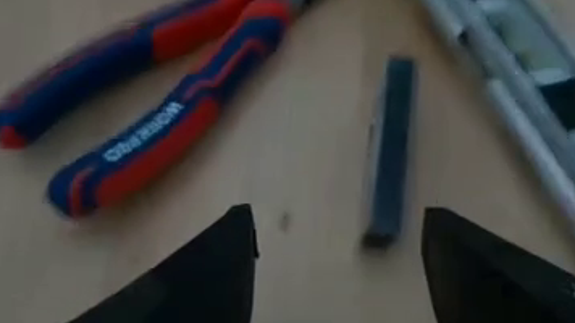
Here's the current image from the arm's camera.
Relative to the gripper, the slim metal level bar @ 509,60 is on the right.
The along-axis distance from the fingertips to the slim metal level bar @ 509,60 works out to 9.1 cm.
